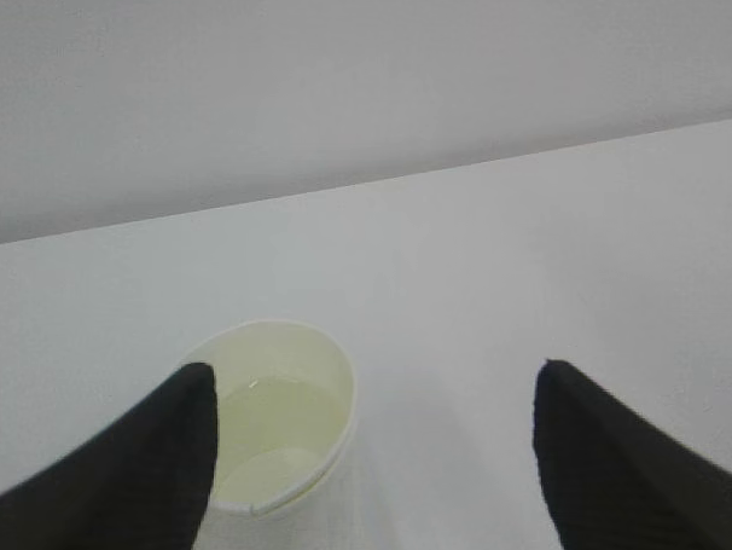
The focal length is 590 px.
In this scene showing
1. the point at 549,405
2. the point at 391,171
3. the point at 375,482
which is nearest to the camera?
the point at 549,405

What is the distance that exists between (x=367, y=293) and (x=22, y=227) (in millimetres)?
291

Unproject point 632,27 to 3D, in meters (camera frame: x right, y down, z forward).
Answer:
(0.217, -0.202, 0.481)

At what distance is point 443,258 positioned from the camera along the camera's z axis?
1.264 ft

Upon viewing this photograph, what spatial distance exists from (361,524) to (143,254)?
0.25m

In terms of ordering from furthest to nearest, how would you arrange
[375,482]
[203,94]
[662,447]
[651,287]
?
[203,94] → [651,287] → [375,482] → [662,447]

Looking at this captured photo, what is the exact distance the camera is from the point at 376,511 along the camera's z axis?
244 mm

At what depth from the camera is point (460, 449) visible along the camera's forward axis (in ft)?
0.87

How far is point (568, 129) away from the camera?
21.27 inches

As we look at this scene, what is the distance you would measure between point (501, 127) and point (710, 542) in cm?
48.9

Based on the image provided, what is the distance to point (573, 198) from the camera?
44.0 centimetres

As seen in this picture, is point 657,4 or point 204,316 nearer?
point 204,316

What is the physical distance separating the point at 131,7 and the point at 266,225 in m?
0.16

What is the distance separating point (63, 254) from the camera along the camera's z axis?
0.41 metres

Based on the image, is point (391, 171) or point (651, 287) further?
point (391, 171)

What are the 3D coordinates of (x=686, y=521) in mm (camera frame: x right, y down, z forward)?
(36, 27, 68)

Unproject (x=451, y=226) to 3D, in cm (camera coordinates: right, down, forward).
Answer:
(6.0, -3.4, 41.8)

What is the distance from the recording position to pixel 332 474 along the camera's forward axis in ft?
0.54

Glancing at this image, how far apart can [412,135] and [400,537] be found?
0.34 m

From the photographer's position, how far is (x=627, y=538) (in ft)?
0.27

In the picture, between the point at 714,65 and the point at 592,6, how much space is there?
0.16 m

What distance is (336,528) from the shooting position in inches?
7.55

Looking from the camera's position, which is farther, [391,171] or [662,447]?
[391,171]
